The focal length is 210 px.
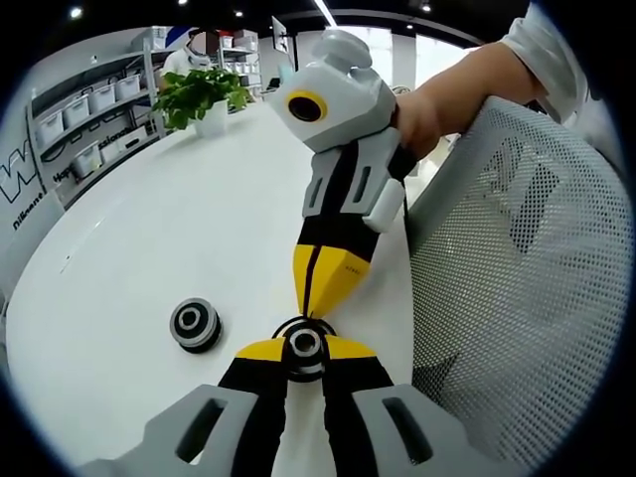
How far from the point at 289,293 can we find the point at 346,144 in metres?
0.125

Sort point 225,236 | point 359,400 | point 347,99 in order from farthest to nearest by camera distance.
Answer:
point 225,236 → point 347,99 → point 359,400

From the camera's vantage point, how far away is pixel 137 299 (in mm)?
159

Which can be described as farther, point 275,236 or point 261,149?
point 261,149

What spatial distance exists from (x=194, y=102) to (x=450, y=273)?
2.668 feet

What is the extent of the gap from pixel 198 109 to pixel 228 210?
56.8 cm

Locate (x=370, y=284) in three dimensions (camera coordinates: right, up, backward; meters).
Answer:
(0.050, -0.038, -0.174)

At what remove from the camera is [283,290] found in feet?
0.565

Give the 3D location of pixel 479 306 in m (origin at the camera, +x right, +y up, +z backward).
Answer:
(0.135, -0.053, -0.124)

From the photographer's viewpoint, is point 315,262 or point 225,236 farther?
point 225,236

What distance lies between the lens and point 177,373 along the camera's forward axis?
0.371 feet

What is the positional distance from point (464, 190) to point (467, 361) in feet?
0.538

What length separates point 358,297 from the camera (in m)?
0.165

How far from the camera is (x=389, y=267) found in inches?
7.31

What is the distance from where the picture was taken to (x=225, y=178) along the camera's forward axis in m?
0.340

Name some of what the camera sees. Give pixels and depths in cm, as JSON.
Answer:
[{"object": "small round silver metal wheel", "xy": [304, 345], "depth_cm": 12.5}]

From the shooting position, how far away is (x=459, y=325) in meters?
0.133

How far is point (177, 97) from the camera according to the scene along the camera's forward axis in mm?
476
